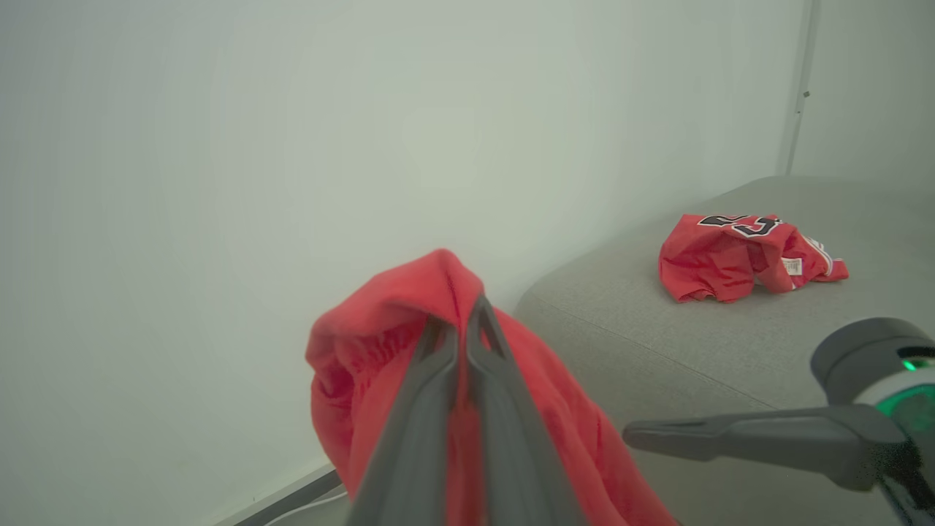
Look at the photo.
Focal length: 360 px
- how wide the crumpled red jersey is in centimeters? Don't use digits.
- Nine centimetres.
